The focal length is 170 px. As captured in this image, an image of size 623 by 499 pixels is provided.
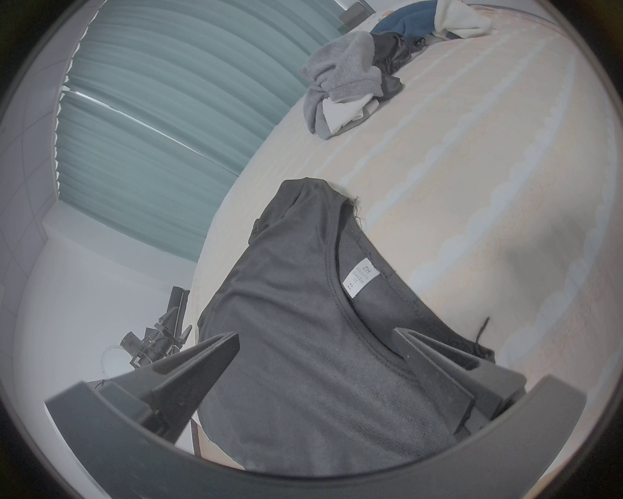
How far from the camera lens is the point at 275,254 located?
0.852 feet

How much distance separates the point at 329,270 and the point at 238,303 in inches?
8.85

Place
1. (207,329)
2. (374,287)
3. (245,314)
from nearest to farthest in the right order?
(374,287) < (245,314) < (207,329)

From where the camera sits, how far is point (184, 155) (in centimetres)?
120.5

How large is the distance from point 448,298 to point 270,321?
20.0 centimetres

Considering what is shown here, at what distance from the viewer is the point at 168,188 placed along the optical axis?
1390 mm

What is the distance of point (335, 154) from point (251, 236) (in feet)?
0.750

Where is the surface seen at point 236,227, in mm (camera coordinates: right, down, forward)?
(-257, -76, 551)

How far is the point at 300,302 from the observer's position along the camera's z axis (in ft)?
0.606

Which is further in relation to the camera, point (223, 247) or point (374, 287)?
point (223, 247)

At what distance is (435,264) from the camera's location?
0.347 ft

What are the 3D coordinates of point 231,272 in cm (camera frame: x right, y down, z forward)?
(-18.2, 5.3, 36.3)

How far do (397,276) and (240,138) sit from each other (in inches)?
64.22

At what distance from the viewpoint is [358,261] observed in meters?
0.149

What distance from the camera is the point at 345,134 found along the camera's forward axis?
261 millimetres

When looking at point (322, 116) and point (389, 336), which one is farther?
point (322, 116)

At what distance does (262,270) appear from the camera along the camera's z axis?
0.275 m

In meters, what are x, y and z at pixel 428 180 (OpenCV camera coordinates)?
(0.107, -0.063, 0.128)

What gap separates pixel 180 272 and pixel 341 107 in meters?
2.785

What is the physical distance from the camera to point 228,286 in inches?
14.37

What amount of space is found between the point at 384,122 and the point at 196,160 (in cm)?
172.6

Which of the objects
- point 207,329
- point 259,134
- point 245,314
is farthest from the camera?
point 259,134

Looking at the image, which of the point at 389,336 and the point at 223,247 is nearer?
the point at 389,336
